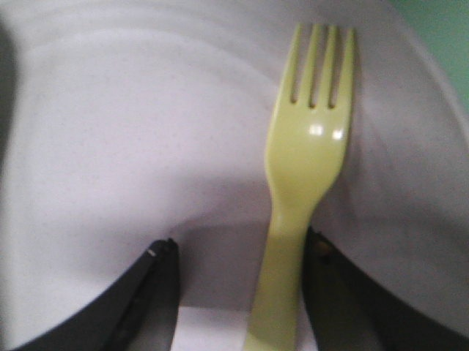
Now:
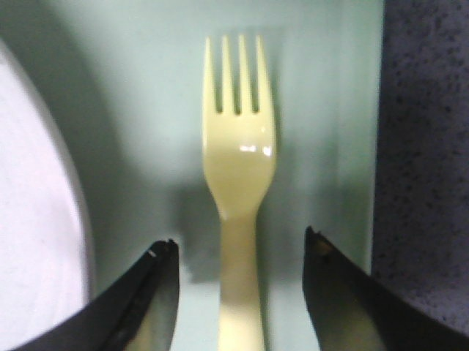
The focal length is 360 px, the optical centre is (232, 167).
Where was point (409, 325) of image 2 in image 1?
on the gripper
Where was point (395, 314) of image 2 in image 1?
on the gripper
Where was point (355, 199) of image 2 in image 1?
out of view
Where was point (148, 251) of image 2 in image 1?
on the gripper
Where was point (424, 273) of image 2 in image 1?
out of view
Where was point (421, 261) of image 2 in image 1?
out of view
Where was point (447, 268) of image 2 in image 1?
out of view
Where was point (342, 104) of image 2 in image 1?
out of view
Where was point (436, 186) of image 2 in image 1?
out of view
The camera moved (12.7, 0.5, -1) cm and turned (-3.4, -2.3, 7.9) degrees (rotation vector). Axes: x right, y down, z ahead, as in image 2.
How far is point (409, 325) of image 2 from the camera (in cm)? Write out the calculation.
In image 1: it moves with the camera, so can't triangulate
Depth by eye ≈ 6.7 cm
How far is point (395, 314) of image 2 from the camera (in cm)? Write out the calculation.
In image 1: it moves with the camera, so can't triangulate
Depth by eye ≈ 7.1 cm
